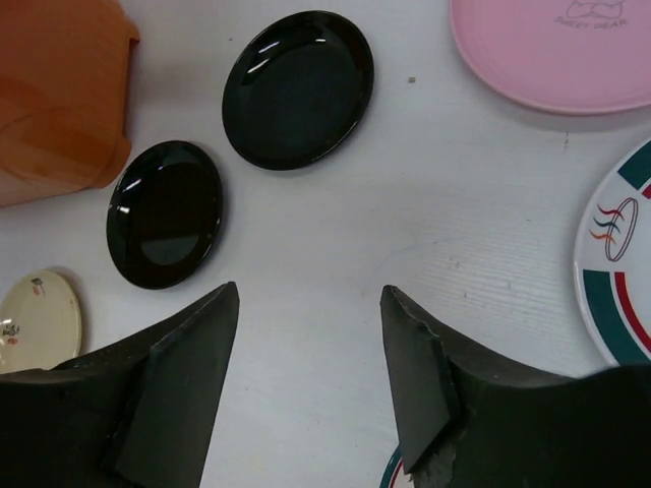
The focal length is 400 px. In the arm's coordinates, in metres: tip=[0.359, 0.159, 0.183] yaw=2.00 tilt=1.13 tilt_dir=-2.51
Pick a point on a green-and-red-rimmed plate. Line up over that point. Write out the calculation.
Green-and-red-rimmed plate: at (613, 239)
Where the gripper would land: (405, 314)
Gap right in the picture ≈ 0.135 m
Gap up in the picture ≈ 0.044 m
Picture right, in the arm's axes = (cos(yaw), sin(yaw)) = (cos(2.00), sin(2.00)) = (-0.416, 0.909)
Picture up, in the arm's axes = (-sin(yaw), cos(yaw)) = (-0.909, -0.416)
Move = gap right × picture right + gap up × picture up = 0.135 × (-0.416, 0.909) + 0.044 × (-0.909, -0.416) = (-0.096, 0.104) m
New position = tip + move = (0.359, 0.159) + (-0.096, 0.104) = (0.263, 0.263) m
Length of the move = √((-0.096)² + 0.104²) = 0.142 m
Lined up before moving (within 0.02 m)? 0.142 ≥ 0.02, so no
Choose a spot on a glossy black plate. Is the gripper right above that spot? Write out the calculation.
Glossy black plate: at (299, 85)
Where the gripper would land: (405, 314)
Gap right in the picture ≈ -0.087 m
Gap up in the picture ≈ 0.206 m
Picture right, in the arm's axes = (cos(yaw), sin(yaw)) = (cos(2.00), sin(2.00)) = (-0.416, 0.909)
Picture up, in the arm's axes = (-sin(yaw), cos(yaw)) = (-0.909, -0.416)
Move = gap right × picture right + gap up × picture up = -0.087 × (-0.416, 0.909) + 0.206 × (-0.909, -0.416) = (-0.151, -0.165) m
New position = tip + move = (0.359, 0.159) + (-0.151, -0.165) = (0.208, -0.006) m
Length of the move = √((-0.151)² + (-0.165)²) = 0.224 m
Lined up (within 0.02 m)? 0.224 ≥ 0.02, so no
